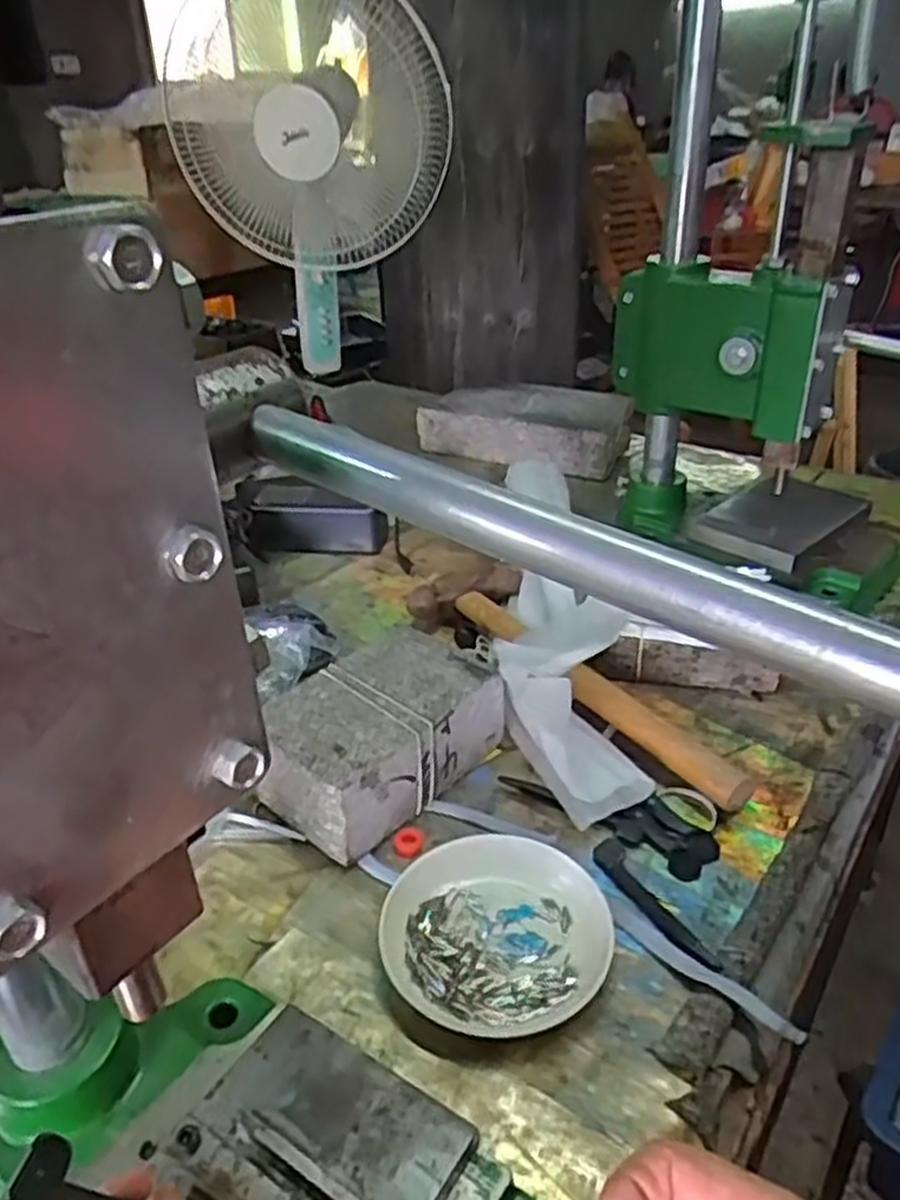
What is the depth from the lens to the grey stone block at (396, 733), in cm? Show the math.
Edges: (286, 823), (490, 669)
Physical span across the line of sight ≈ 16.8 cm
Span in pixels = √((490 − 286)² + (823 − 669)²) = 256 px
Focal length ≈ 850 px
Distance = focal length × physical span ÷ span in pixels = 850 × 16.8 ÷ 256 = 55.8 cm
